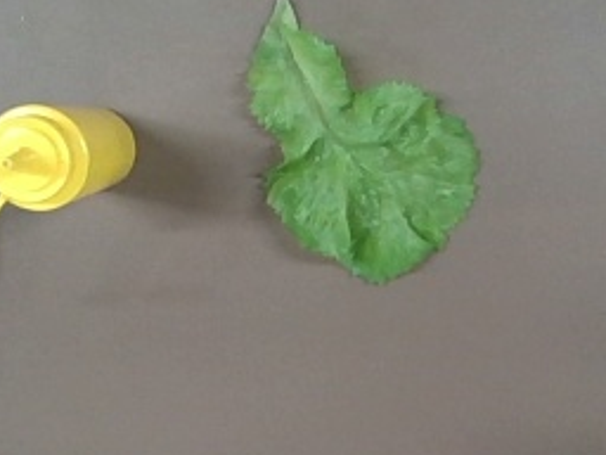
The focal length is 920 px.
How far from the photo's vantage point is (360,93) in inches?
21.82

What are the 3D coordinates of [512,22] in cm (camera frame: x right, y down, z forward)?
(12.2, -11.8, 54.7)

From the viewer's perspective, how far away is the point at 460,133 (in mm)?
551

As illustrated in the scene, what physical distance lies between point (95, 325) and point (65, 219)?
0.225 feet

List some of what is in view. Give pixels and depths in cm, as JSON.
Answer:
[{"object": "lettuce leaf", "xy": [358, 159], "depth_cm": 54.6}]

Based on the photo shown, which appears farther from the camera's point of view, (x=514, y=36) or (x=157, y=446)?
(x=157, y=446)

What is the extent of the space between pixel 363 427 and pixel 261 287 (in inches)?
4.38

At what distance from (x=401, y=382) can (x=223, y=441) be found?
121 mm

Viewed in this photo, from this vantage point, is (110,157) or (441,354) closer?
(110,157)

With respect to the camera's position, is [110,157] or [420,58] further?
[420,58]

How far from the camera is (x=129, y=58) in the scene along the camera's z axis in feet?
1.832

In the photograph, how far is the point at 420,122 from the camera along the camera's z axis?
54.3 centimetres

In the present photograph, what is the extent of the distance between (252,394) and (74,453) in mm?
124

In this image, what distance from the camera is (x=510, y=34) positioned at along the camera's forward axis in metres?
0.548

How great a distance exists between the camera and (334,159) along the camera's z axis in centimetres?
54.6

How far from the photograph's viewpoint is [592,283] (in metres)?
0.562

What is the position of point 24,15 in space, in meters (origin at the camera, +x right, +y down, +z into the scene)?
(-0.162, -0.122, 0.558)

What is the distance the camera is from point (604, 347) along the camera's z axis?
56.6 cm
